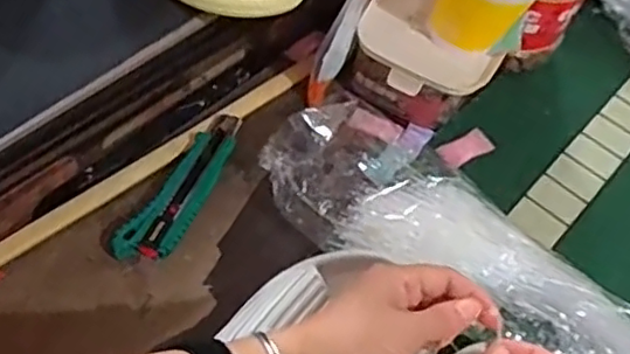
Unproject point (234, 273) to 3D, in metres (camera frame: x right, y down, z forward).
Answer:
(-0.059, 0.070, 0.488)

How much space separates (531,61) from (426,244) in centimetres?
24.1

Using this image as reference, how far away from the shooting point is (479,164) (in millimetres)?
589

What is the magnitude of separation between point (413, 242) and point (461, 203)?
45 mm

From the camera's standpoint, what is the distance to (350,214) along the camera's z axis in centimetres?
50.7

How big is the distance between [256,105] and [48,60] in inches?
7.96

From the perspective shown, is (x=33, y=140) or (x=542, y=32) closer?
(x=33, y=140)

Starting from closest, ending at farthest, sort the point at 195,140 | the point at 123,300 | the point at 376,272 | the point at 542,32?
1. the point at 376,272
2. the point at 123,300
3. the point at 195,140
4. the point at 542,32

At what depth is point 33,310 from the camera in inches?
17.33

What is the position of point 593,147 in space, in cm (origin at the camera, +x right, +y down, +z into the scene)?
(22.5, -2.3, 62.9)

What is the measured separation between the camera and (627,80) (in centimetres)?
68.3

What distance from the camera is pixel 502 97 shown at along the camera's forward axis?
63.6cm

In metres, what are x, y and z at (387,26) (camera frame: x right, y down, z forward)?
(0.055, -0.121, 0.575)

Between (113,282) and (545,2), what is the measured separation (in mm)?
408

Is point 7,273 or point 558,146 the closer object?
point 7,273

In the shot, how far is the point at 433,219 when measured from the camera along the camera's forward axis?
50.3 centimetres

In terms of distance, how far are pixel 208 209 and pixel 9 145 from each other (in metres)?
0.16

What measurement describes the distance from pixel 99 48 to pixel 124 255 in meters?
0.15

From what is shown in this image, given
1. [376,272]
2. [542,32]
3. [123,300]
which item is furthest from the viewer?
[542,32]

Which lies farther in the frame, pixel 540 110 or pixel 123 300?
pixel 540 110

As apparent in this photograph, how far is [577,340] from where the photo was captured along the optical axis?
19.04 inches

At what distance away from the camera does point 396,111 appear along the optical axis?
1.938ft

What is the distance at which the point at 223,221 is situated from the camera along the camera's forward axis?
0.51m
